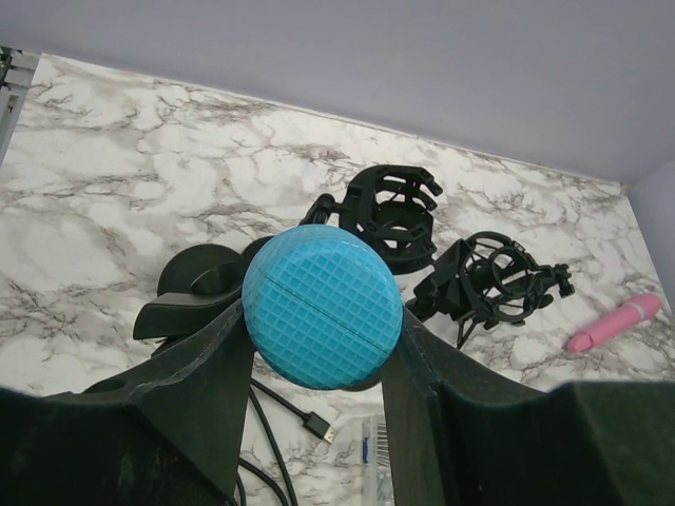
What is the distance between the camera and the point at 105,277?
458 mm

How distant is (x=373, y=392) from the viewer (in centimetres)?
51.7

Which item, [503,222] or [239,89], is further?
[503,222]

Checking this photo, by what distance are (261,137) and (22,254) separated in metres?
0.333

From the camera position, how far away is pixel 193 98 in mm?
598

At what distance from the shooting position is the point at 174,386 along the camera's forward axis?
0.073m

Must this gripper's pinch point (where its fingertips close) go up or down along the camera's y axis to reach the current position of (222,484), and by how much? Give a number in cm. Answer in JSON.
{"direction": "down", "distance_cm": 3.5}

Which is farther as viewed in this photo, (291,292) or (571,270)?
(571,270)

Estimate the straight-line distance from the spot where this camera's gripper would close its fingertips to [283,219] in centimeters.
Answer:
43.3

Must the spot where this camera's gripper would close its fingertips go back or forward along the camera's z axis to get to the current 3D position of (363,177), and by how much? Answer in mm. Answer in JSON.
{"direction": "forward", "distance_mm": 234}

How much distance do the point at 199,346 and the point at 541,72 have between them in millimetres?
705

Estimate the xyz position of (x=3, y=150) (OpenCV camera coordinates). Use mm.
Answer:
(-395, -127, 480)

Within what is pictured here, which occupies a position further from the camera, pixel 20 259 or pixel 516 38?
pixel 516 38

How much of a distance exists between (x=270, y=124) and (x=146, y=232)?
0.831 feet

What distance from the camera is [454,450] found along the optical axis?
6.1 centimetres

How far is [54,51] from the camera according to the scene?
0.548m

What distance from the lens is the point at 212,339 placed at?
0.102 meters

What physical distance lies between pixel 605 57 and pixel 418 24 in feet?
0.979

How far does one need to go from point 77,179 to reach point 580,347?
2.458ft

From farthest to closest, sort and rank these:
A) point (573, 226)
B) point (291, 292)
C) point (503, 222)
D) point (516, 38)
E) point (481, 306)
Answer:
point (573, 226) > point (503, 222) > point (516, 38) > point (481, 306) > point (291, 292)

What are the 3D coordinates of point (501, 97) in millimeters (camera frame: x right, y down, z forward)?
(265, -264, 674)

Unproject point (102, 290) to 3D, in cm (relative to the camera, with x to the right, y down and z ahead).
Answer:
(-26.2, 3.6, 45.2)

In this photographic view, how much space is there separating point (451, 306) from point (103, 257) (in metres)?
0.384

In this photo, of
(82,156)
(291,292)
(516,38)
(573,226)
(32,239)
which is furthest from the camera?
(573,226)

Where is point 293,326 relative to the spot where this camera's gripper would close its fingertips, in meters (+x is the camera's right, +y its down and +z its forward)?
(-0.006, -0.001, -0.040)

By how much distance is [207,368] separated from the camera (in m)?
0.088

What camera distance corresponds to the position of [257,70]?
1.977ft
